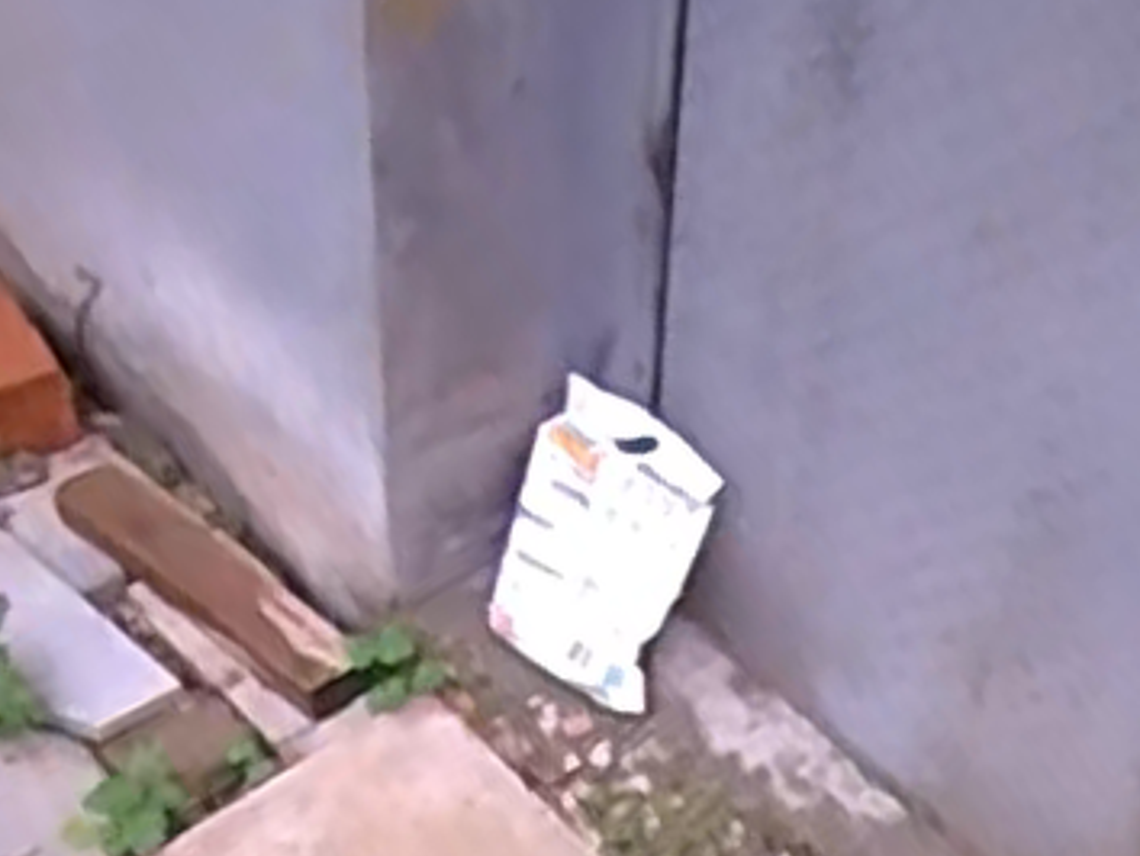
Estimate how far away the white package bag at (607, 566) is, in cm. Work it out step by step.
Endpoints: (649, 410), (551, 679)
Physical size: about 25.9 cm
Size in the image = sqrt((649 - 551)^2 + (679 - 410)^2) = 286 px
Focal length: about 1970 px
Distance = focal length * physical size / size in the image = 1970 * 25.9 / 286 = 178.4 cm
